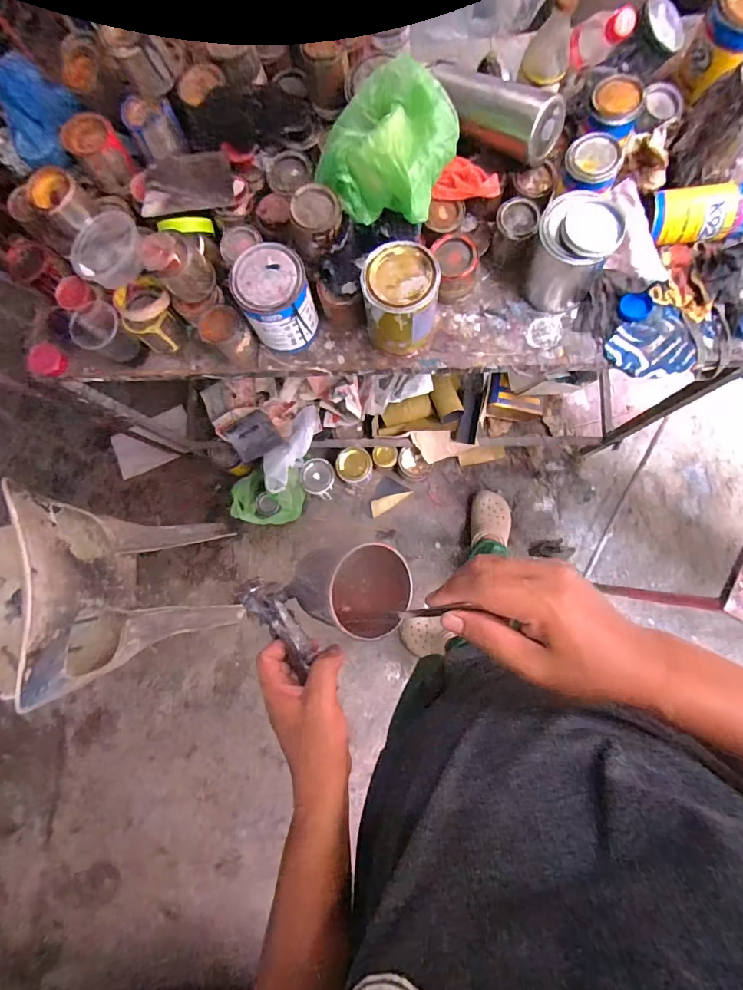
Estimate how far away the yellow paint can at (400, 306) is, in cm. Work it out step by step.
Edges: (400, 241), (400, 357)
Actual size ≈ 17.0 cm
Size in the image = 357 − 241 = 116 px
Focal length ≈ 450 px
Distance from the camera = focal length × actual size ÷ size in the image = 450 × 17.0 ÷ 116 = 65.9 cm
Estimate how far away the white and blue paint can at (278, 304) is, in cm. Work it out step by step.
Edges: (248, 247), (308, 346)
Actual size ≈ 17.5 cm
Size in the image = √((308 − 248)² + (346 − 247)²) = 116 px
Distance from the camera = focal length × actual size ÷ size in the image = 450 × 17.5 ÷ 116 = 67.9 cm
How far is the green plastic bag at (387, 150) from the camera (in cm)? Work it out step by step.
Edges: (425, 67), (355, 223)
Actual size ≈ 23.0 cm
Size in the image = √((425 − 355)² + (223 − 67)²) = 171 px
Distance from the camera = focal length × actual size ÷ size in the image = 450 × 23.0 ÷ 171 = 60.5 cm
